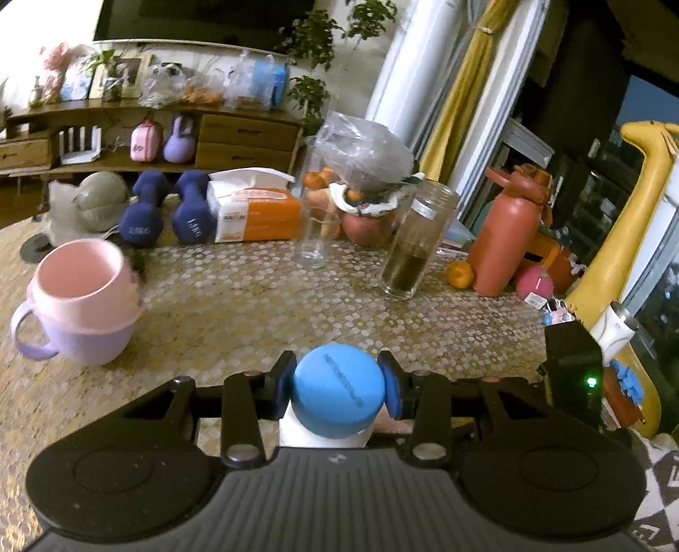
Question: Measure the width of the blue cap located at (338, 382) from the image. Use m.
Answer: 0.035 m.

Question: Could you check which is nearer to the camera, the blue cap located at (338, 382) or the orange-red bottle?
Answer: The blue cap.

